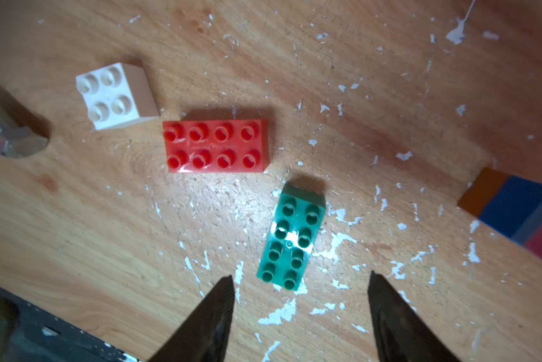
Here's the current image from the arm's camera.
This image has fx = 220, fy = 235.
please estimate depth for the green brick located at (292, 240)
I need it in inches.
approximately 5.8 in

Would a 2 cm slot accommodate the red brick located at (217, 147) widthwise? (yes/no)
no

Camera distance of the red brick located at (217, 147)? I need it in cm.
approximately 13.7 cm

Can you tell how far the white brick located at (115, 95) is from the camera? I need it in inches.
approximately 5.3 in

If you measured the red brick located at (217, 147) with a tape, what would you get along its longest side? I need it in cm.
approximately 6.5 cm

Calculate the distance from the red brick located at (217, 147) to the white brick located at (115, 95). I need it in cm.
approximately 6.9 cm

